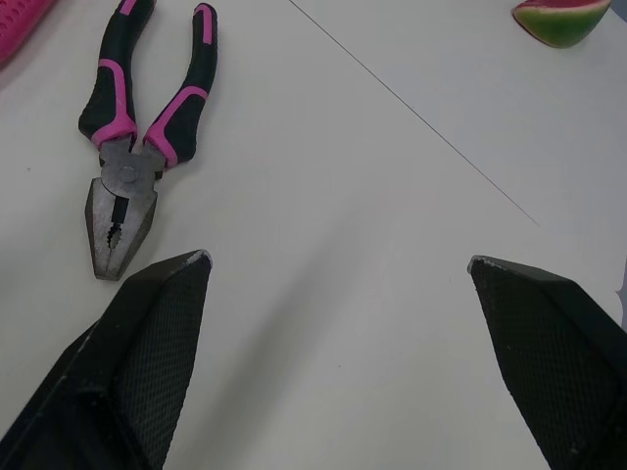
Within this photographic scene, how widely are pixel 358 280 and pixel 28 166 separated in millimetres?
154

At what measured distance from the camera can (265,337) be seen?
0.172 meters

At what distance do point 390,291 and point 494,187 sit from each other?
0.402ft

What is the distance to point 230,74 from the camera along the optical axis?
201 mm

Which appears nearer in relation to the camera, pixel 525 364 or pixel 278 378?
pixel 525 364

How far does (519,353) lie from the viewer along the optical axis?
79 millimetres

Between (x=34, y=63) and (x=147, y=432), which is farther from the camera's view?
(x=34, y=63)

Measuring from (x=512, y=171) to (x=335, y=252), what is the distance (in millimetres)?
165

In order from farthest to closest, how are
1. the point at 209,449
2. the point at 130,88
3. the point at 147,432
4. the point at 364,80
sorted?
1. the point at 364,80
2. the point at 130,88
3. the point at 209,449
4. the point at 147,432

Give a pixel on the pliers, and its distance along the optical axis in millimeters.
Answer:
(132, 167), 158 millimeters

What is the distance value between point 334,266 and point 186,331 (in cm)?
12.0

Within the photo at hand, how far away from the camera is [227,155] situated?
18.8 centimetres

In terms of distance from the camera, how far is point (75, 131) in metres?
0.165

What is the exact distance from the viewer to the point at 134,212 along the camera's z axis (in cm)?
16.1

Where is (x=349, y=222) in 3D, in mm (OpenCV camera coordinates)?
(20, -8, 207)

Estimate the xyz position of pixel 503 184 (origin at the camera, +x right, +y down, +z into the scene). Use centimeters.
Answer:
(13.5, -3.7, 26.8)

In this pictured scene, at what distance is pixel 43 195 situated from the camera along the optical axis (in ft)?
0.499

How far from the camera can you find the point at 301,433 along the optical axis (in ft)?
0.540
